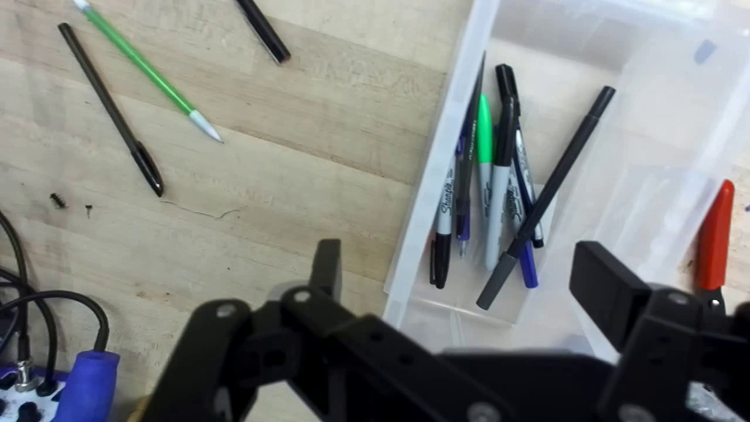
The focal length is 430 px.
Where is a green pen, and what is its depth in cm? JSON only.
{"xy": [485, 136], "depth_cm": 31.8}
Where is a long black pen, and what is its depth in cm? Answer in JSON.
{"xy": [139, 153], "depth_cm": 35.7}
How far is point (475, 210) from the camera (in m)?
0.348
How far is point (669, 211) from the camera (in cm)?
22.7
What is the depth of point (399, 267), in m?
0.244
